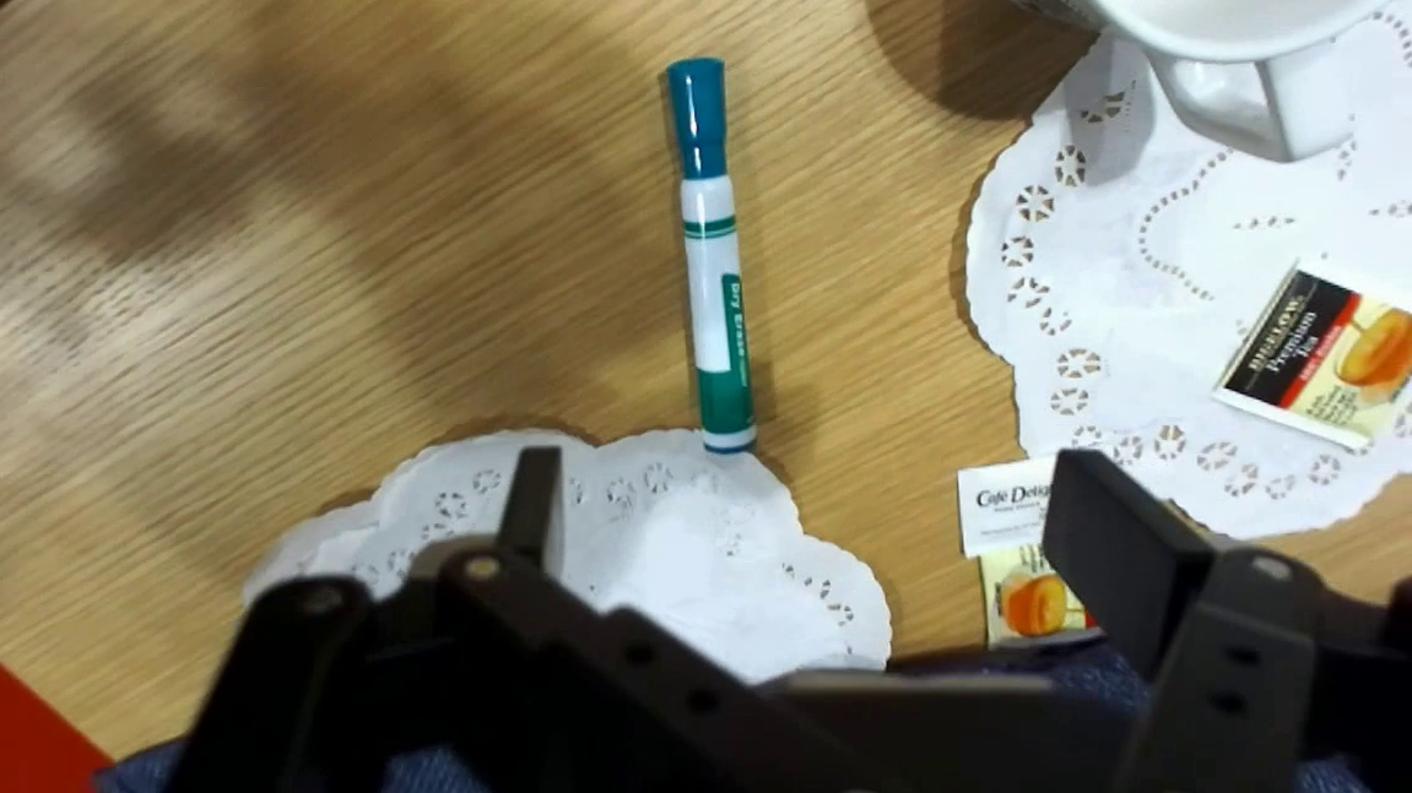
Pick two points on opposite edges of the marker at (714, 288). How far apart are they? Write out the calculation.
Physical size ≈ 13.3 cm
Endpoints: (693, 59), (729, 452)
Apparent size = √((729 − 693)² + (452 − 59)²) = 395 px
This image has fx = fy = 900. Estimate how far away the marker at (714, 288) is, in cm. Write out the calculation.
Depth = focal length × physical size / apparent size = 900 × 13.3 / 395 = 30.3 cm
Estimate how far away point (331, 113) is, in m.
0.285
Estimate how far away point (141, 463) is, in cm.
33.2
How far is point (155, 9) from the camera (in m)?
0.273
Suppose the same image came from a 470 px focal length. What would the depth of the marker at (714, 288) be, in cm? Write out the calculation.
Depth = focal length × physical size / apparent size = 470 × 13.3 / 395 = 15.8 cm
